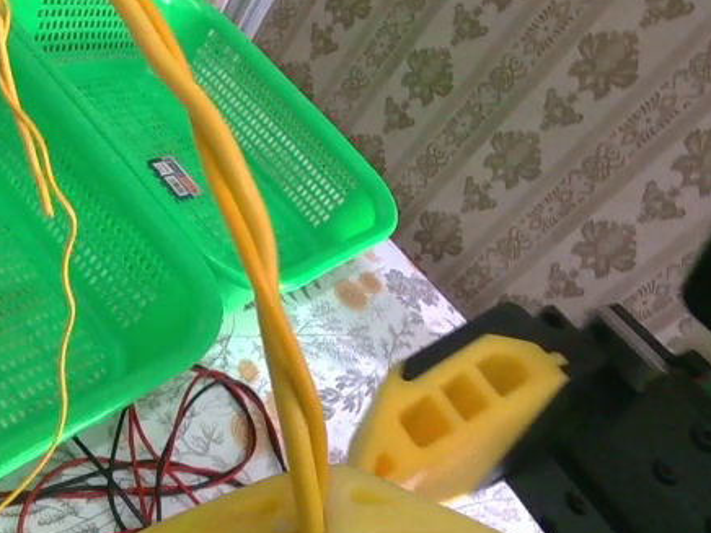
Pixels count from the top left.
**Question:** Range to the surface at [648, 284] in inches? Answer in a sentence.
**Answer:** The surface at [648, 284] is at a depth of 27.7 inches.

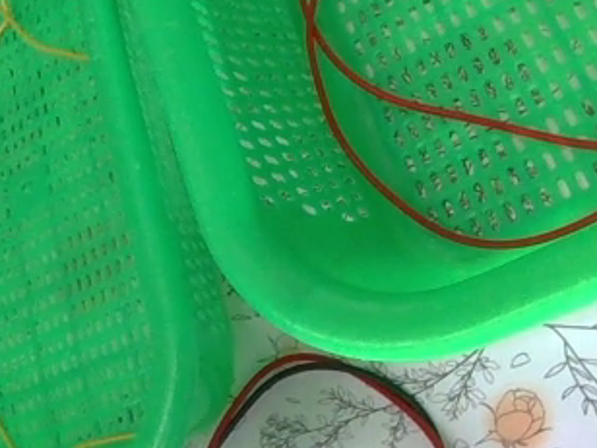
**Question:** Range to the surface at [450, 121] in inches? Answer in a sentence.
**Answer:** The surface at [450, 121] is at a depth of 12.2 inches.

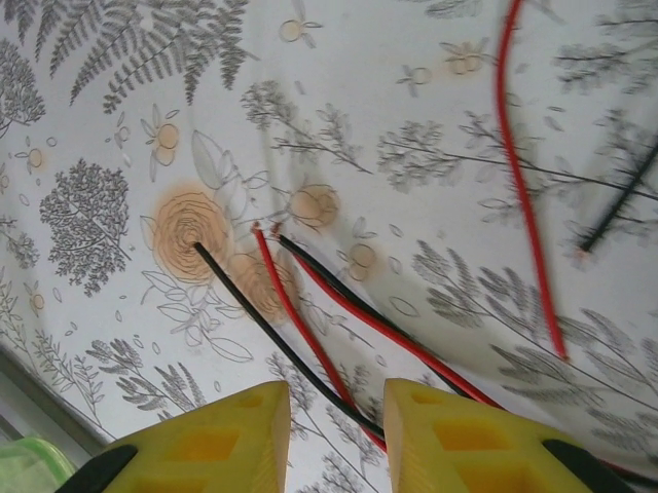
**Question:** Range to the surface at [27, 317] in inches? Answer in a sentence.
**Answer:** The surface at [27, 317] is at a depth of 8.1 inches.

